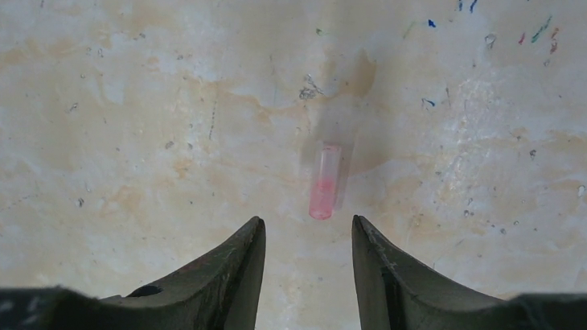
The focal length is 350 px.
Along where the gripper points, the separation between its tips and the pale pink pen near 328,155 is 0.044m.
